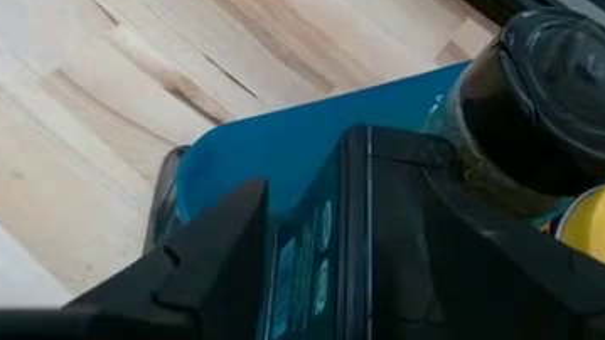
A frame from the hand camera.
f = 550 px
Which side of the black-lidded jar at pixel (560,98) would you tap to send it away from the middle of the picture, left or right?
left

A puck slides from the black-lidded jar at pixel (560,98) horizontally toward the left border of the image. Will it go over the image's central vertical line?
yes

